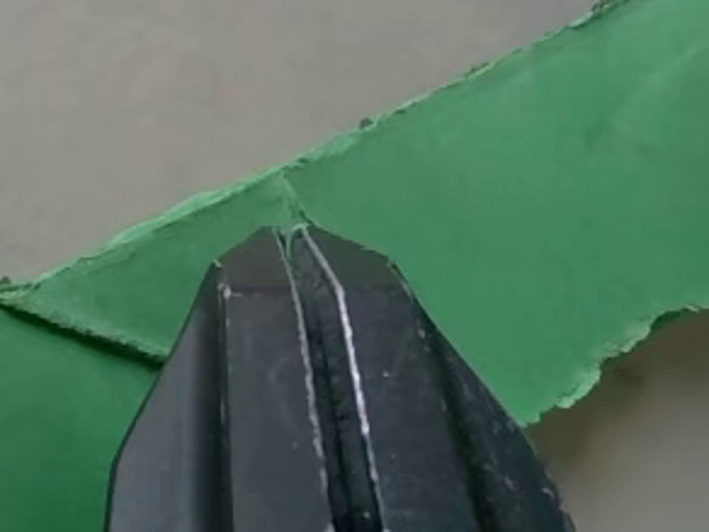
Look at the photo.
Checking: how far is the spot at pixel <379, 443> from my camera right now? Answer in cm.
Estimated at 6.6 cm.
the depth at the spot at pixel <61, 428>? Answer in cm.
It's about 8.8 cm away.
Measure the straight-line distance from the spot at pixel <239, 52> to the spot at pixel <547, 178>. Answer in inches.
Estimated: 1.6 in.
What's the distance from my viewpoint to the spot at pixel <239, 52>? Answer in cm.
It's about 12.2 cm away.
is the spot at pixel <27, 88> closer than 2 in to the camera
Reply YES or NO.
NO
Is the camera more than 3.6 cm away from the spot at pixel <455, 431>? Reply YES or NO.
YES
